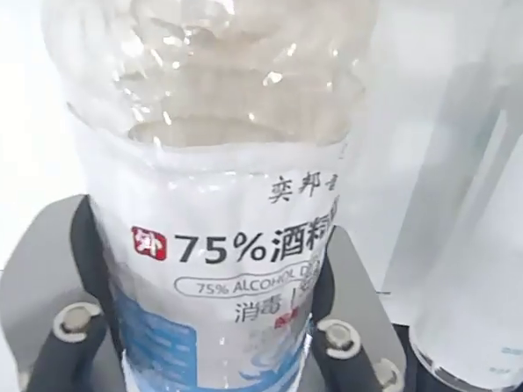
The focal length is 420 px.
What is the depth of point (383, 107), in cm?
12.0
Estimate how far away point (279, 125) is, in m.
0.071
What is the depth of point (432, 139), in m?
0.123
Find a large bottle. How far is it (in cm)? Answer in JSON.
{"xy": [211, 20], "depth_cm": 6.6}
